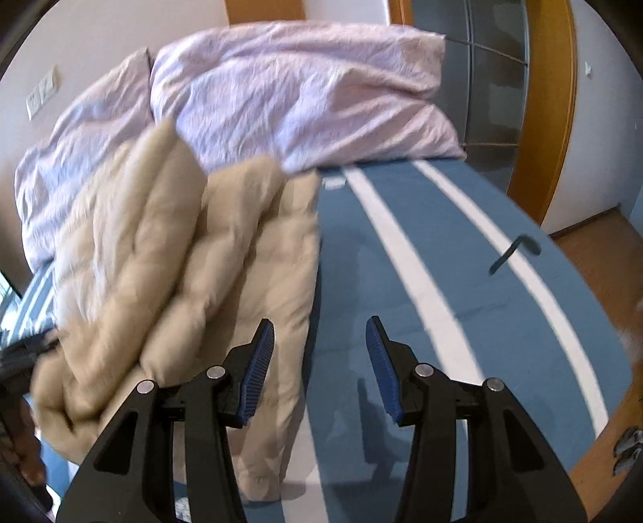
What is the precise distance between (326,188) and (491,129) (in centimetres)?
113.1

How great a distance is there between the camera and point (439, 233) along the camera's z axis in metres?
0.26

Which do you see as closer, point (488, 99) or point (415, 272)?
point (415, 272)

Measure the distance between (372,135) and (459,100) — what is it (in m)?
0.82

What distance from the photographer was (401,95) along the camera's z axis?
1.159 feet

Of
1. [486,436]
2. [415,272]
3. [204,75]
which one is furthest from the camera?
[204,75]

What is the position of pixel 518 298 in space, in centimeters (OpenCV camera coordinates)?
(19.6, 3.7, 18.7)

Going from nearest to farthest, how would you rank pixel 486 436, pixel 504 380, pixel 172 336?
pixel 486 436 < pixel 172 336 < pixel 504 380

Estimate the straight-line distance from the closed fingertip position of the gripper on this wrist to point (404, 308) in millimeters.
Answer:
102

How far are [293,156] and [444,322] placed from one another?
1.071 ft

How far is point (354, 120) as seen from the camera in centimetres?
34.3

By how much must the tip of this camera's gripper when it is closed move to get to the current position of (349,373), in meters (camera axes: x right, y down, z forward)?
(0.020, 0.046, 0.039)

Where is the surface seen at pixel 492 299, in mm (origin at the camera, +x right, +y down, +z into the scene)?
(164, 37, 192)

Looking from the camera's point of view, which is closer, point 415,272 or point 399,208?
point 415,272

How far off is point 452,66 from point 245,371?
115.1 cm

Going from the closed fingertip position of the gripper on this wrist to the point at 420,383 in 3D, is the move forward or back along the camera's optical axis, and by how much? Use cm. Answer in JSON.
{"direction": "back", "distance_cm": 6.2}

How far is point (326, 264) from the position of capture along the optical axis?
0.801 ft

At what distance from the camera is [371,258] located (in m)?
0.25

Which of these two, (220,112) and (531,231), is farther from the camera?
(220,112)

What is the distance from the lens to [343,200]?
0.33m

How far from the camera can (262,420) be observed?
0.400ft

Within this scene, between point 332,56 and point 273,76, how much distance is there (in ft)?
0.36

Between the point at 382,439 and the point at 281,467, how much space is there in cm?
6.9

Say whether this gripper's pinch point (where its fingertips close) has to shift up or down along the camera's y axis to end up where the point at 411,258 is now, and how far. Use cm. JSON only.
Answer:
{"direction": "up", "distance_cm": 3.9}

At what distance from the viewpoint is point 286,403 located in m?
0.13

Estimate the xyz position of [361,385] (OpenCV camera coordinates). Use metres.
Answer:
(0.030, 0.089, 0.160)

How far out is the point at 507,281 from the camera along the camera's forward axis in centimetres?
20.4
